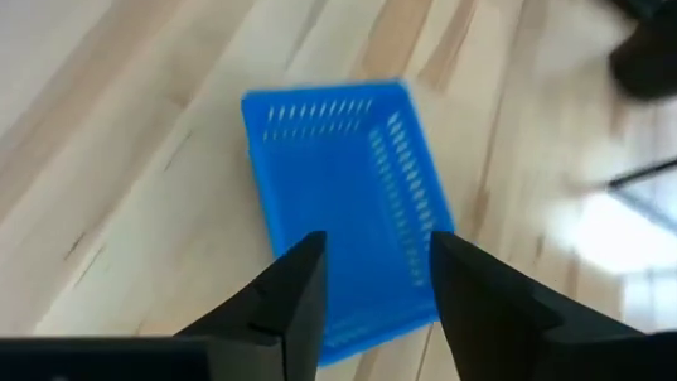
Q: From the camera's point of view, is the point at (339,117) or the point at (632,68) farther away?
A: The point at (632,68)
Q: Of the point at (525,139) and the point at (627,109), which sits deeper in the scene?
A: The point at (627,109)
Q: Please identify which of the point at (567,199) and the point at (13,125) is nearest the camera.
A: The point at (13,125)
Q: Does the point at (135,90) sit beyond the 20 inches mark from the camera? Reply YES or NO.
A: NO
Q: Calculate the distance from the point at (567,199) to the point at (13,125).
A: Roughly 17.0 inches
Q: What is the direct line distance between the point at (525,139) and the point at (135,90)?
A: Roughly 13.1 inches
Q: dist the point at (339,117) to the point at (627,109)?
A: Roughly 15.1 inches
